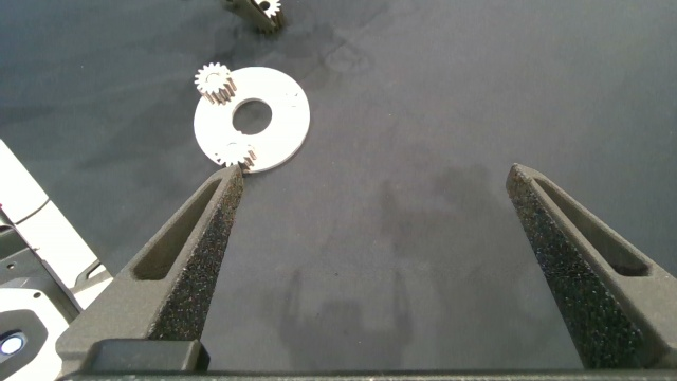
Q: How far is point (130, 330) from me, looking through this camera?
A: The distance between the lens and point (130, 330) is 66 millimetres.
Q: How far is point (636, 107) from me, looking through this camera?
A: The distance between the lens and point (636, 107) is 413 millimetres.
Q: How far is point (256, 110) from me, looking through this camera?
A: The distance between the lens and point (256, 110) is 419 millimetres.
